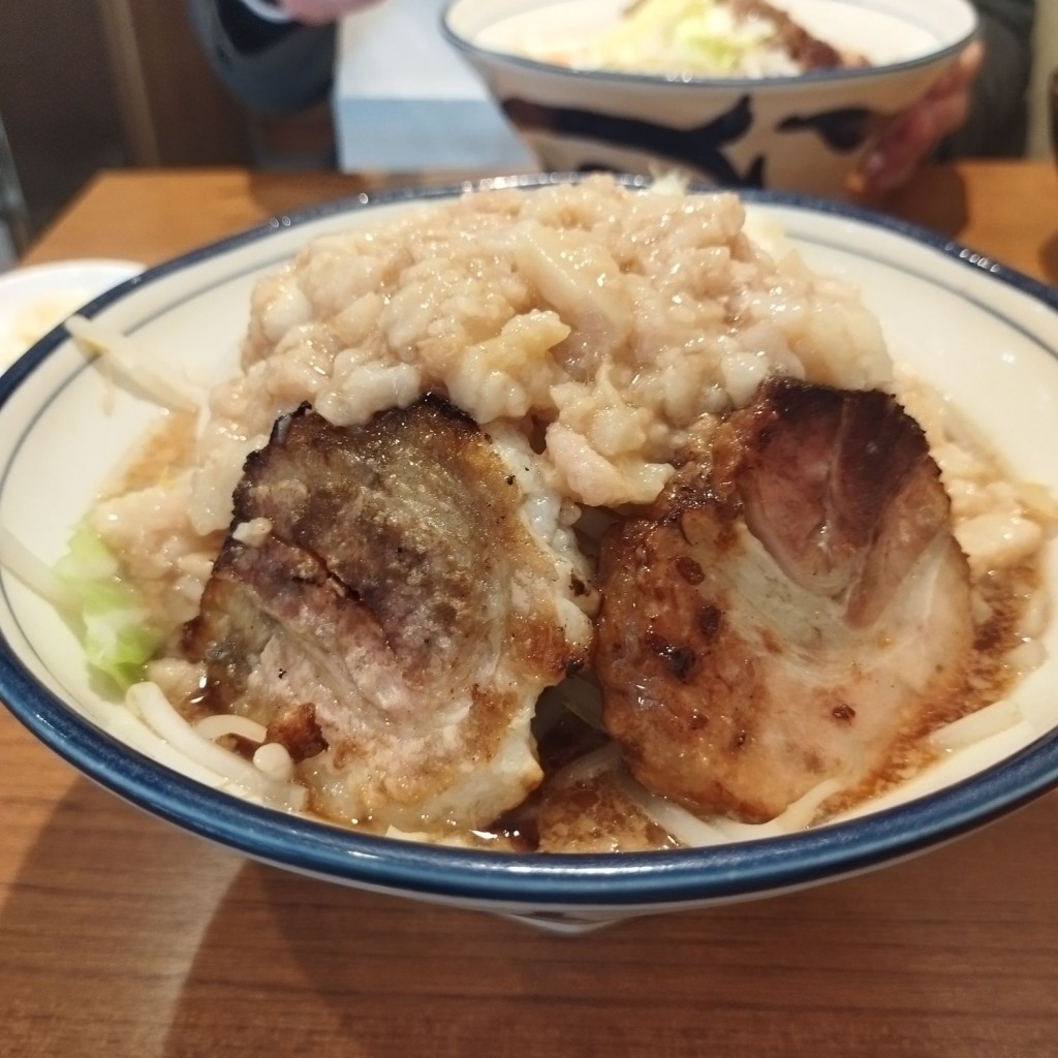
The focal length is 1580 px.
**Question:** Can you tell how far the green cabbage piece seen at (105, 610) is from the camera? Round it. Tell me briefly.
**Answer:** The range from the camera to the green cabbage piece seen at (105, 610) is 0.32 m.

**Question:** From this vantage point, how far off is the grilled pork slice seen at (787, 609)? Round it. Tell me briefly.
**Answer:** The distance between the lens and the grilled pork slice seen at (787, 609) is 0.30 m.

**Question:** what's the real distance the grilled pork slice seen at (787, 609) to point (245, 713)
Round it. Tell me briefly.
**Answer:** As the crow flies, the grilled pork slice seen at (787, 609) to point (245, 713) is 0.11 m.

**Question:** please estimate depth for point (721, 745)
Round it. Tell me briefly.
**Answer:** Looking through the camera, point (721, 745) is about 0.29 m away.

